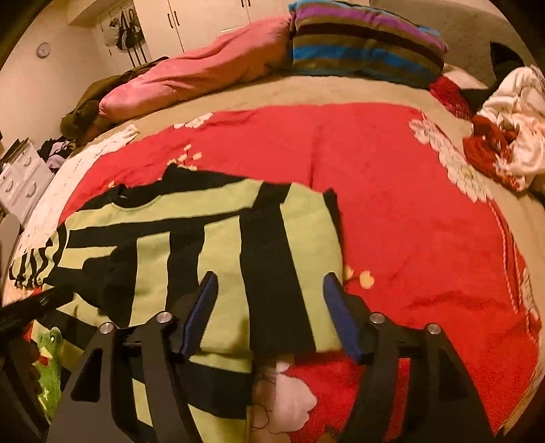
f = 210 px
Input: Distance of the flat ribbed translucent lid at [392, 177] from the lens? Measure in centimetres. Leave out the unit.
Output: flat ribbed translucent lid not visible
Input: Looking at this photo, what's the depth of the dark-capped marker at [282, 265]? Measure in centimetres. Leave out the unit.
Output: no dark-capped marker visible
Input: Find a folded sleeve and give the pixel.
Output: [268, 259]
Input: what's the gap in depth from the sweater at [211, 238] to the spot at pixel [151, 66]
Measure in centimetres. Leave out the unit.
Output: 49.8
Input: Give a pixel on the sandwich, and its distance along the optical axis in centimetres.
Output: not in frame
